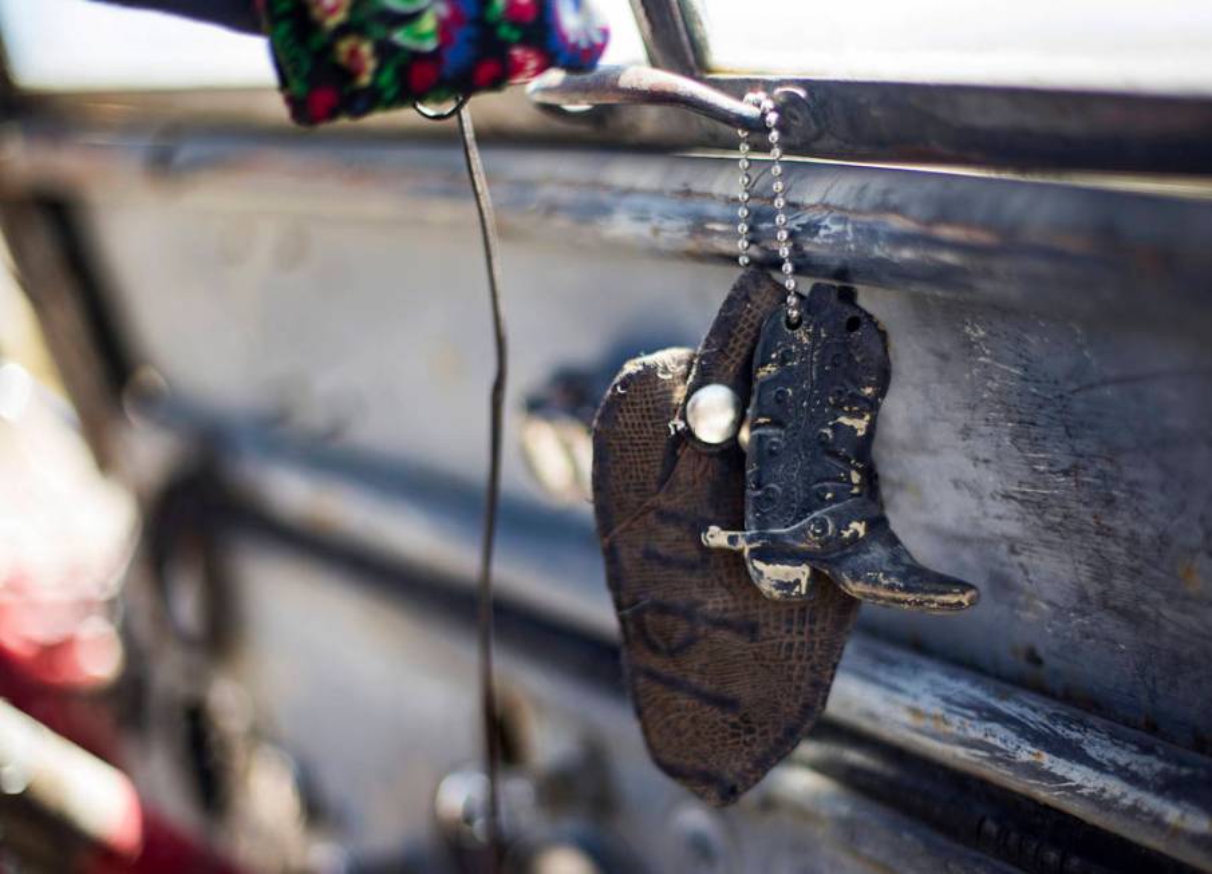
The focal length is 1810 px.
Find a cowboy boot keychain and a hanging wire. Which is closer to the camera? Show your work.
Cowboy boot keychain: pixel (749, 517), depth ≈ 39.5 cm
Hanging wire: pixel (493, 482), depth ≈ 48.5 cm
Comparison: 39.5 < 48.5
Closer to the camera: cowboy boot keychain
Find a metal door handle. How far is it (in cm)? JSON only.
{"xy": [642, 93], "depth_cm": 40.1}
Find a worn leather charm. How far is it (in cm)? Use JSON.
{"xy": [694, 590], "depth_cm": 41.6}
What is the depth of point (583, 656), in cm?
57.5
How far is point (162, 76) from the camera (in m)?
0.650
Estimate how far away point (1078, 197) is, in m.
0.362
